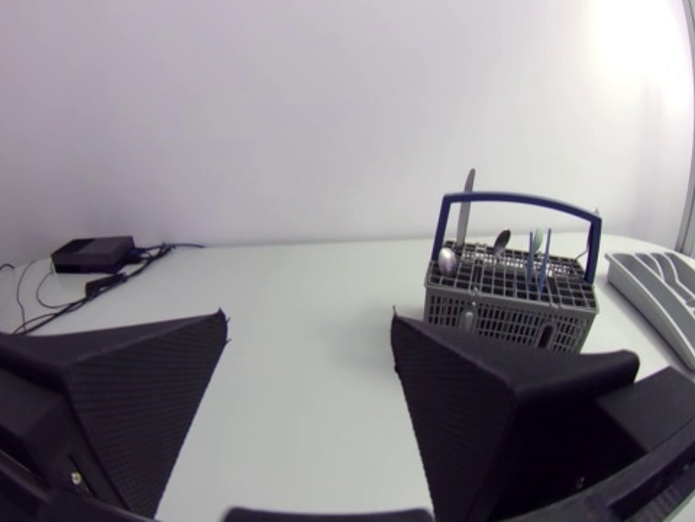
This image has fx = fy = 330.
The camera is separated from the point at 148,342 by 5.9 cm.
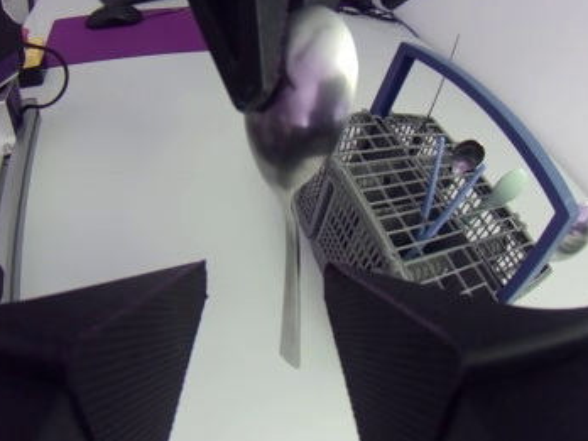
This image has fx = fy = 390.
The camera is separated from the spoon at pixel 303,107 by 7.2 cm.
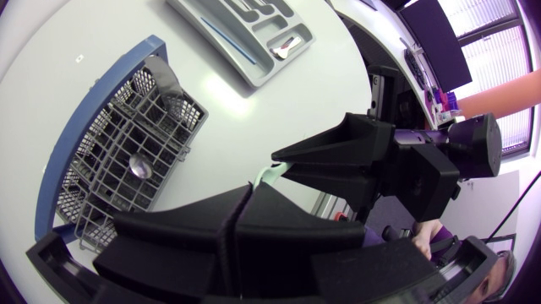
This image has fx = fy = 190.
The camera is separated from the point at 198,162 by 32.1 cm.
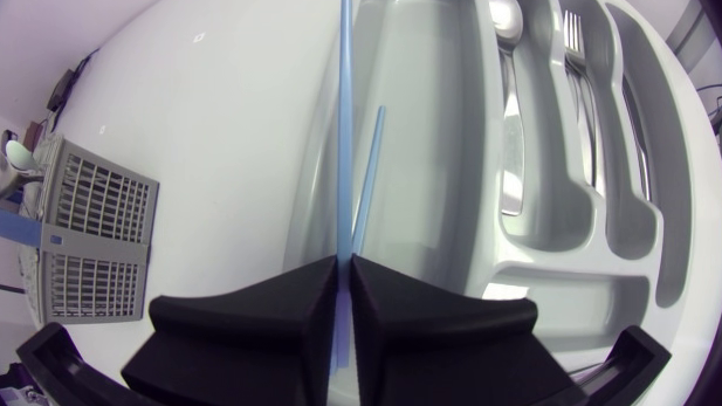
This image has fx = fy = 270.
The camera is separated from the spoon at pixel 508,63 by 16.1 cm.
